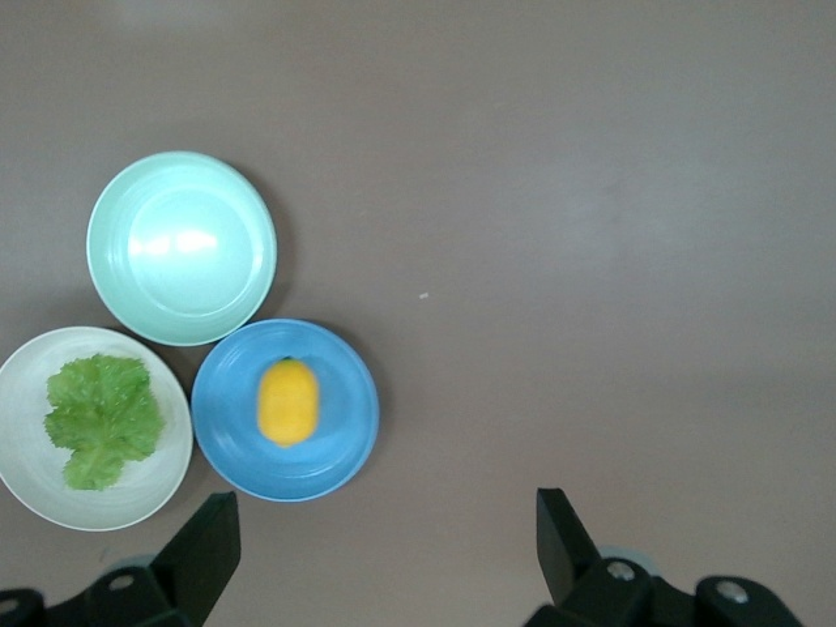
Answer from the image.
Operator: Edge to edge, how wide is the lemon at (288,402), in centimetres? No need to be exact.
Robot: Just about 6 centimetres.
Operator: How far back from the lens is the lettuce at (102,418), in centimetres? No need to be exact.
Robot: The lettuce at (102,418) sits about 53 centimetres away.
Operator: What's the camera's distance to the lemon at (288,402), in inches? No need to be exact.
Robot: That's 19 inches.
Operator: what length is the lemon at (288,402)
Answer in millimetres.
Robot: It comes to about 88 millimetres.
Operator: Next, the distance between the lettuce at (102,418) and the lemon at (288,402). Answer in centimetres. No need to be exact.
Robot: Around 22 centimetres.
